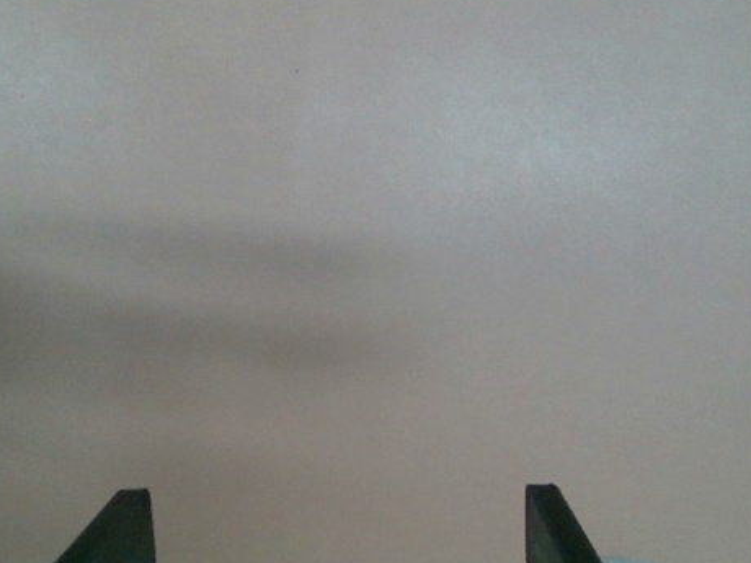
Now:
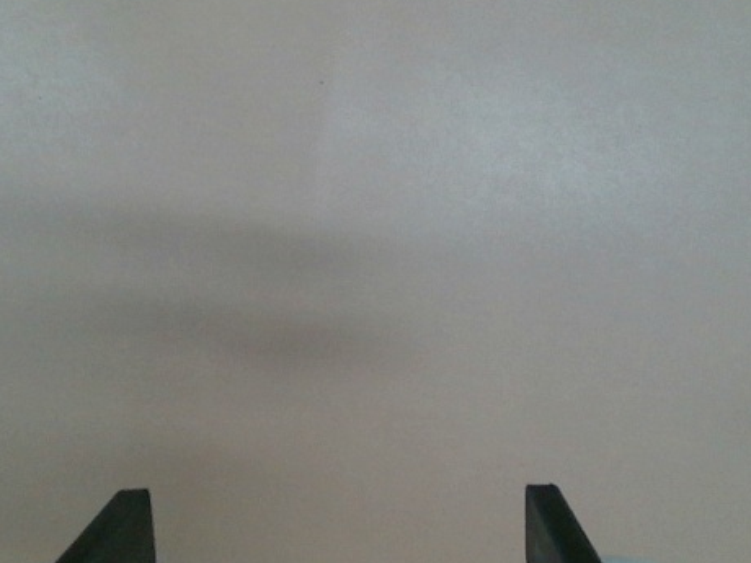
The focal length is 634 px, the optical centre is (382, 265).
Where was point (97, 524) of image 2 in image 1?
on the gripper
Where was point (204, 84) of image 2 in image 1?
[182, 76]
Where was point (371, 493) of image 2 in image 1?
[360, 474]
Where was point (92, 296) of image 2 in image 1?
[80, 289]
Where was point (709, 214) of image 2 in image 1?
[683, 187]
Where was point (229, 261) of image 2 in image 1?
[213, 250]
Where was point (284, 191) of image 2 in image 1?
[264, 179]
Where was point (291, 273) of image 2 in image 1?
[274, 259]
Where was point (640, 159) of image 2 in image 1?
[613, 135]
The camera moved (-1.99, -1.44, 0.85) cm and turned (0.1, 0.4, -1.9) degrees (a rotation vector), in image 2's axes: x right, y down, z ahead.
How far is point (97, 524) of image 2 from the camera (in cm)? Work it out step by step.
Same point in image 1: it moves with the camera, so can't triangulate
Estimated depth ≈ 13.1 cm
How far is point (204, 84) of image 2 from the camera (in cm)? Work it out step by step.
Same point in image 1: (182, 76)
Lens distortion: small
Corrected for the turn = (182, 76) rotated by (-0.1, -0.4, 1.9) degrees = (184, 70)
Shift in x = 184 - 204 = -20 px
Pixels from centre = 184 - 382 = -198 px
Depth = (focal length × move right - pixels from centre × move ahead) / shift = (634 × (-1.99) - (-198) × 0.85) / (-20) = (-1261.66 - (-168.3)) / (-20) = -1093.36 / (-20) = 54.7 cm
